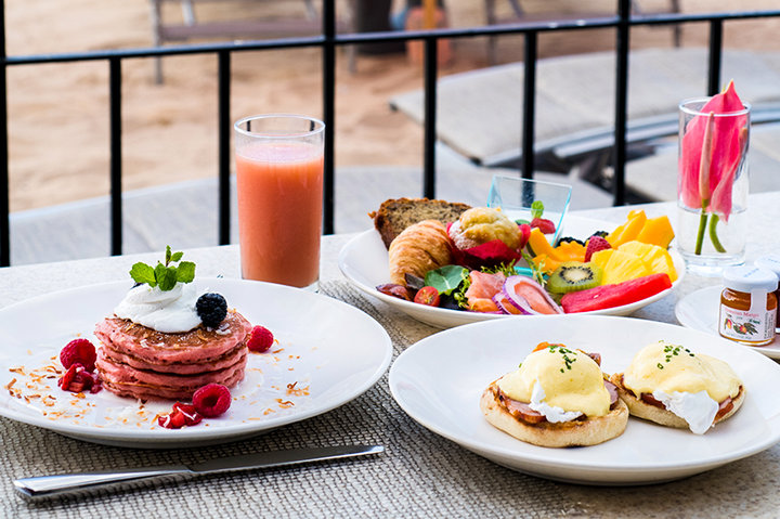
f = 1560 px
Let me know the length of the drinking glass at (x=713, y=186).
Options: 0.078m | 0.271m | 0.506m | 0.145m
0.145m

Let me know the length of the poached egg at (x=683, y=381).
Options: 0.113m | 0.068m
0.068m

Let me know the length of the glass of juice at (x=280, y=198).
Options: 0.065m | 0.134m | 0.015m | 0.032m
0.134m

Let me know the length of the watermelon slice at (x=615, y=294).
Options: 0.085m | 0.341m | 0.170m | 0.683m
0.085m

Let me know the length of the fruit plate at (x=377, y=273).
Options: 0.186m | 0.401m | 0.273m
0.273m

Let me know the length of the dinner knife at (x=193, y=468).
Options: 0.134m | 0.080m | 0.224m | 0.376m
0.224m

